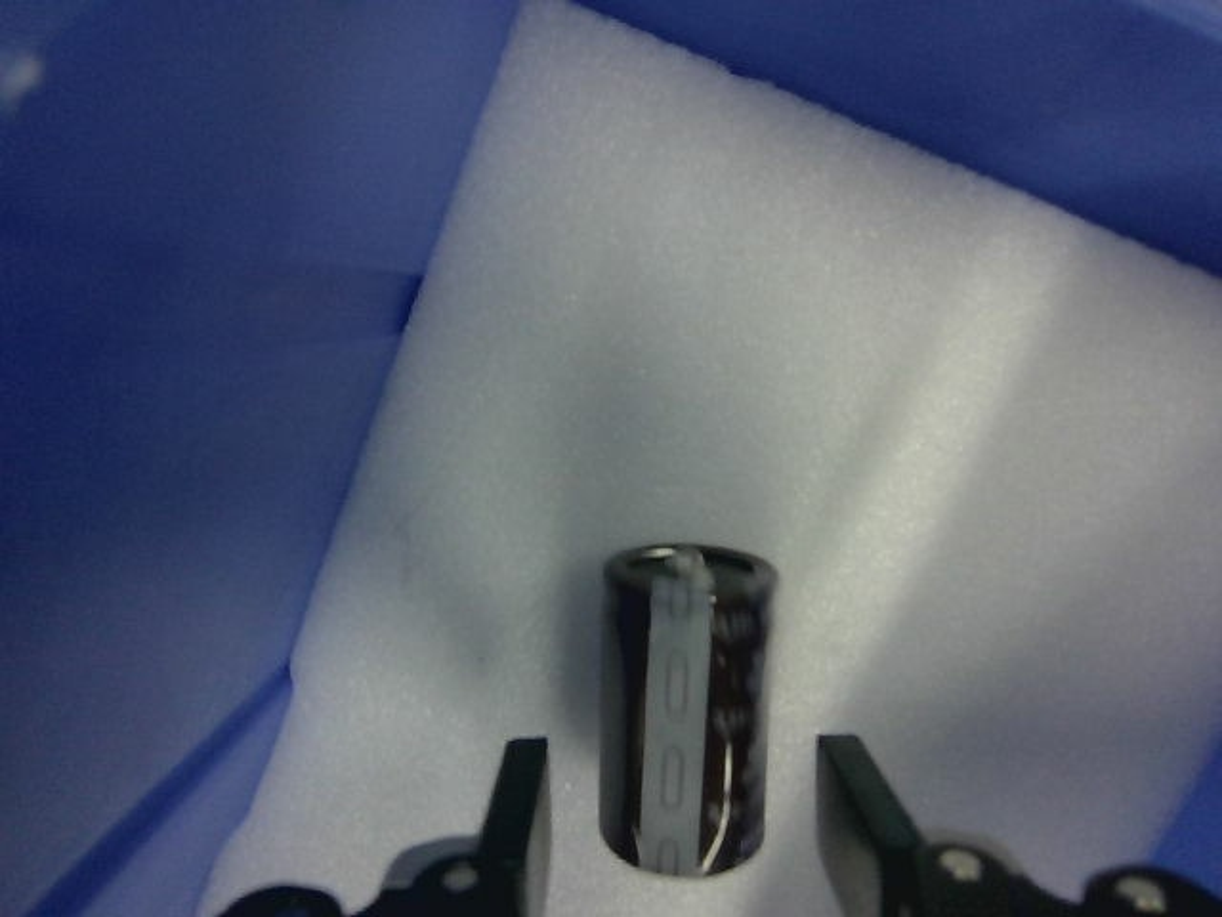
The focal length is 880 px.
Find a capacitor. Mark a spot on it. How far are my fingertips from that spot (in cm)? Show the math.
Where the fingertips would meet: at (682, 785), depth ≈ 16.0 cm
Capacitor: at (690, 606), depth ≈ 15.7 cm
Forward = object depth - fingertip depth = 15.7 - 16.0 = -0.3 cm
Right of the fingertips ≈ 0.1 cm
Down from the fingertips ≈ -3.3 cm
Straight-line distance = √(forward² + right² + down²) = √((-0.3)² + 0.1² + (-3.3)²) = 3.3 cm
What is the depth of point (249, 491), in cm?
12.7
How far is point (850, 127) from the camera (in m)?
0.17
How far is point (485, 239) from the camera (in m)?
0.18
